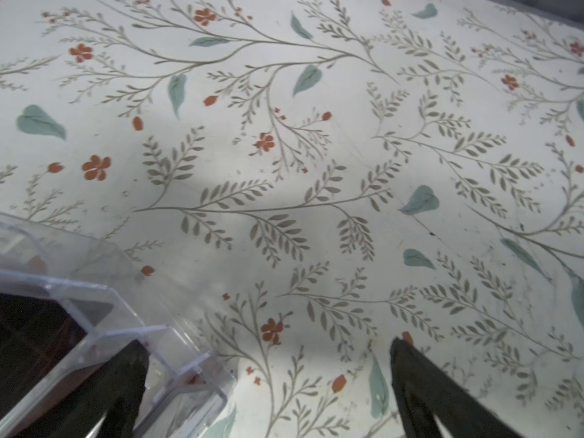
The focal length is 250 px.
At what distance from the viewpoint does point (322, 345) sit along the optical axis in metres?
0.150

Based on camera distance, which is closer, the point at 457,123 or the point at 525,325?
the point at 525,325

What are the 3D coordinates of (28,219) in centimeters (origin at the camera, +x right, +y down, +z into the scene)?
(-15.3, 0.1, 13.0)

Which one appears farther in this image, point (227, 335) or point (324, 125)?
point (324, 125)

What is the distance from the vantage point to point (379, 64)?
0.203 metres

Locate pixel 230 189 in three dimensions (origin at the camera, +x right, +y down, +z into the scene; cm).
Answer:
(-4.1, -1.8, 15.8)

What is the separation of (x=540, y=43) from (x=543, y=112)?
0.232 ft

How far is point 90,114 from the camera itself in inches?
5.86

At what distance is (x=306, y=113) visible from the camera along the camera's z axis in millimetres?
181

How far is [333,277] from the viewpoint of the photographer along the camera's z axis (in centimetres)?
16.0

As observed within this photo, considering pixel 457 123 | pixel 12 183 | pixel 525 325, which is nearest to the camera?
pixel 12 183

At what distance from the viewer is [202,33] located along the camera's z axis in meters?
0.177

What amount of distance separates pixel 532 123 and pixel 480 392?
201 millimetres

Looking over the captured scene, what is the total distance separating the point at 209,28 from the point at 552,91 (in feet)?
0.972

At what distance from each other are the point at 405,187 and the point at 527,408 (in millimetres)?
148

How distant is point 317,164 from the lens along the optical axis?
17.4cm

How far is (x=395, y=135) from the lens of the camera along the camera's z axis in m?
0.192
